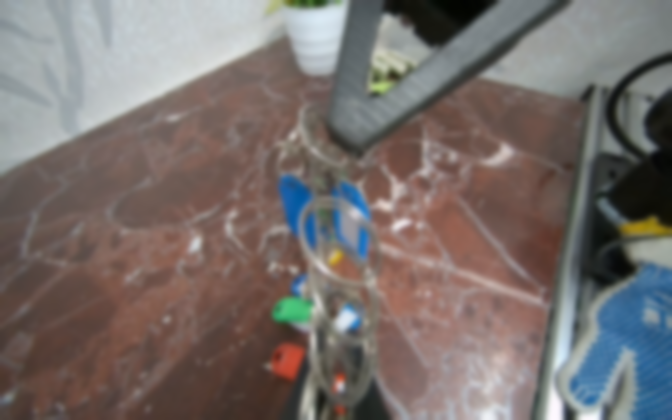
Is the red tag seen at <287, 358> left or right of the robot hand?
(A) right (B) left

B

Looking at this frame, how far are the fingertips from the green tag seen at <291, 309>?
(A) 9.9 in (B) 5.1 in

B

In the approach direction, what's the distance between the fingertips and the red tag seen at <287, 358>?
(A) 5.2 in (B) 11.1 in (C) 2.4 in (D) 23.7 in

C

